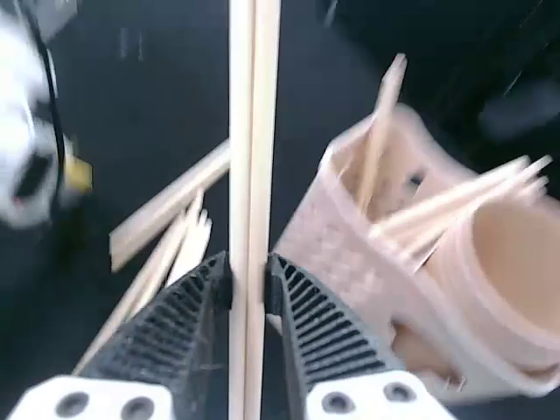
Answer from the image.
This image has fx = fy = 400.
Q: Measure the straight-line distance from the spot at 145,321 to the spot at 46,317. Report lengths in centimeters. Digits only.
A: 21.3
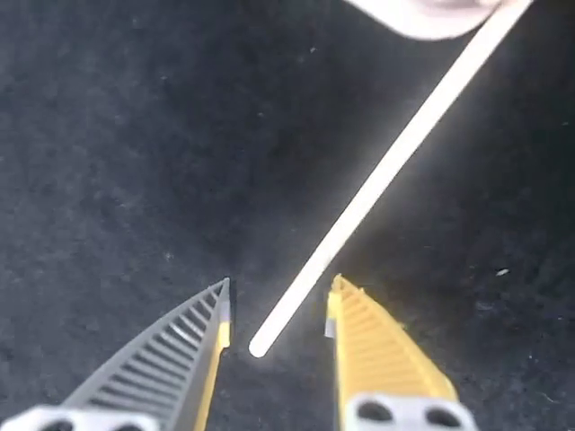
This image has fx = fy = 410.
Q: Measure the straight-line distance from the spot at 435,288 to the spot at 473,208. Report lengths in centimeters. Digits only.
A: 2.9
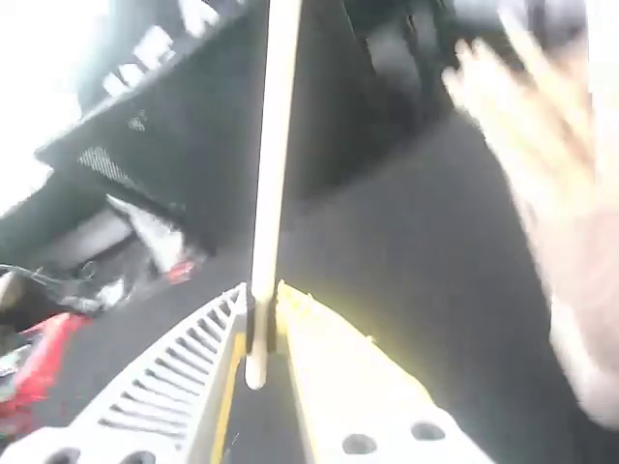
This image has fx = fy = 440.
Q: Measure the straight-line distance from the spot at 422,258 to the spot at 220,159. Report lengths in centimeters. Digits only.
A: 37.7
